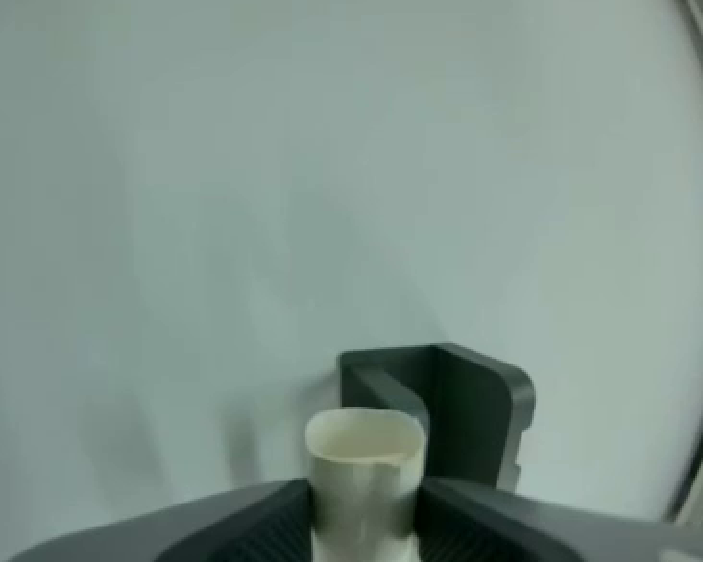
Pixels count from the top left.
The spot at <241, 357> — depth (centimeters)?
19.4 centimeters
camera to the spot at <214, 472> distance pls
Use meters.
0.180 meters
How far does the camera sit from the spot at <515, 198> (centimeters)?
24.0 centimeters
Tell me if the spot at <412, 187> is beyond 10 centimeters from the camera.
Yep
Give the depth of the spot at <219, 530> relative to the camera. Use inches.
2.2 inches
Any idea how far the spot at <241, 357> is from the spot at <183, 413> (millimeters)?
62 millimeters
